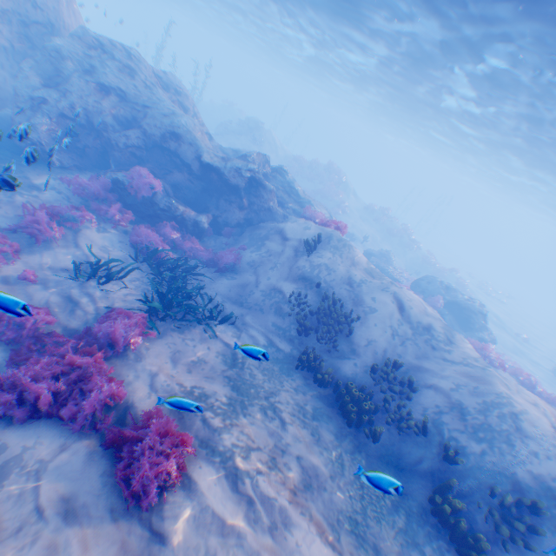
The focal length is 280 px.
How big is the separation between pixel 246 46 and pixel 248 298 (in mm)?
55216

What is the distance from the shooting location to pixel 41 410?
504cm

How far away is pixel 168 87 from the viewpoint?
15.9m

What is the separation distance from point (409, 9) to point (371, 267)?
1214 cm

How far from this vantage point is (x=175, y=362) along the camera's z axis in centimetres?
733

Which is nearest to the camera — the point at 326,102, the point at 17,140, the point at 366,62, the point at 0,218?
the point at 0,218

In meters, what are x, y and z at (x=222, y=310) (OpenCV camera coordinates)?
(-2.02, 1.19, 10.20)

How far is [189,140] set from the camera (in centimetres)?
1283

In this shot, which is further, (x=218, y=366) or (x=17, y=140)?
(x=17, y=140)

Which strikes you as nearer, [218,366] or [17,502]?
[17,502]

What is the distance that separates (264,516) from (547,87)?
19693 mm

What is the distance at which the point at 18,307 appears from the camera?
3111 millimetres

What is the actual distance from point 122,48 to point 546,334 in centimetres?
4725

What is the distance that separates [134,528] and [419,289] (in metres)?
19.2

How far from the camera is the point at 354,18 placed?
1662 cm

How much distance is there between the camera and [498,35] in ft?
37.0

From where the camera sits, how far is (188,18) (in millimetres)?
53469

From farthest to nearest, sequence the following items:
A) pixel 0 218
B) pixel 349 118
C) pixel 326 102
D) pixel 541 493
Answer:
pixel 349 118 → pixel 326 102 → pixel 0 218 → pixel 541 493

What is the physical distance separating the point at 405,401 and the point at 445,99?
2338cm

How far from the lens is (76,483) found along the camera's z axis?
4.23 m

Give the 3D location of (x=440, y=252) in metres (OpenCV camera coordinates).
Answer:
(27.92, -4.42, 47.91)

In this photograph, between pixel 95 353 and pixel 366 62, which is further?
pixel 366 62

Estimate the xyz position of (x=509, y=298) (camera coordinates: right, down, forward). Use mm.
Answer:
(33807, 2981, 40594)
